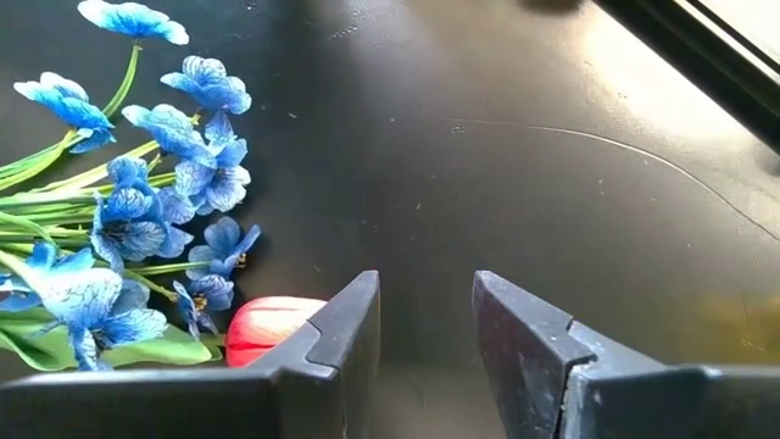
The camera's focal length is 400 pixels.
Q1. After img = np.flipud(img), which side of the leaf at x=44, y=351 is the red tulip at x=269, y=317 on, left or right?
A1. Right.

Q2. A tray lid slides in from the camera's right side. Which is hidden last: the red tulip at x=269, y=317 or the leaf at x=44, y=351?
A2. The leaf.

Q3. Relative to the green flower stem at x=152, y=270, does the gripper go away from or toward it when sliding slightly left in the camera's view?
A3. Toward.

